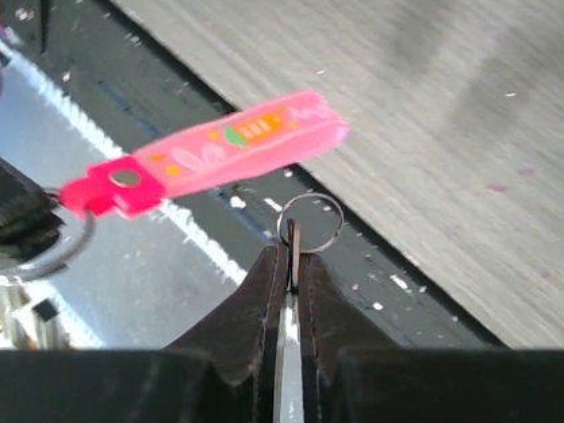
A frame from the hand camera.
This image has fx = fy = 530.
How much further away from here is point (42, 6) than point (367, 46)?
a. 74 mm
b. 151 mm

b.

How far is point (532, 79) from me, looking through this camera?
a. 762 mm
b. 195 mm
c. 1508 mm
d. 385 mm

b.

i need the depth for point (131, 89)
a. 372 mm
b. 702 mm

a.

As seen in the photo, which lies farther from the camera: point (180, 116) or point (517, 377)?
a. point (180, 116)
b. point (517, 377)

a.

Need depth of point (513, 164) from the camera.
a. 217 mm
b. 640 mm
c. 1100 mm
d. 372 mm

a.

